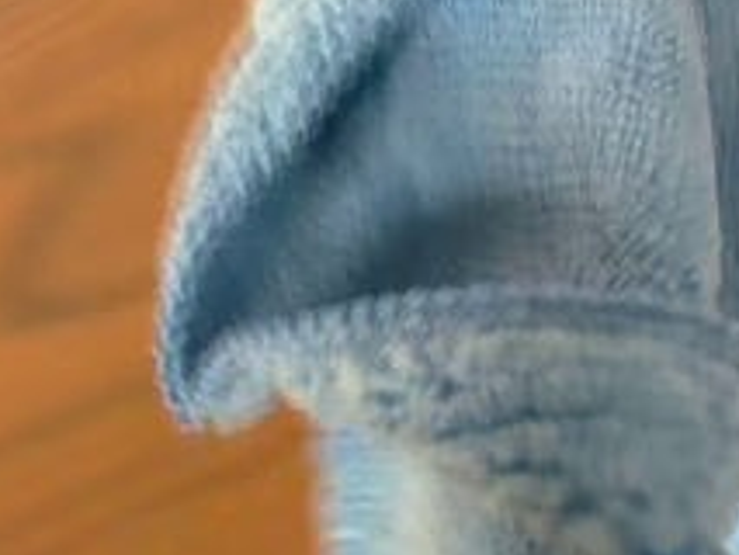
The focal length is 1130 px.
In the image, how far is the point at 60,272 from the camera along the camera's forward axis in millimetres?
286

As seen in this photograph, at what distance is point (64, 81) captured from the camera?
0.994 ft

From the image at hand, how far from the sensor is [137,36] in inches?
11.62

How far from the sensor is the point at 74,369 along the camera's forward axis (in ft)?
0.91

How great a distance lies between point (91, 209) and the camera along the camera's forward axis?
11.29 inches

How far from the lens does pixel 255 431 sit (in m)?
0.25

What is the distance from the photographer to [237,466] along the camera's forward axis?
0.810 ft

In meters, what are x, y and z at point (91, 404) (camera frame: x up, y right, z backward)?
(-0.028, -0.059, -0.271)

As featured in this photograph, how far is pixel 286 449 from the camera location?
0.24m

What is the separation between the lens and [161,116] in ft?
0.93

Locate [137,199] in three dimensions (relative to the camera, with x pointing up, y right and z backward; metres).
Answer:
(0.018, -0.051, -0.280)
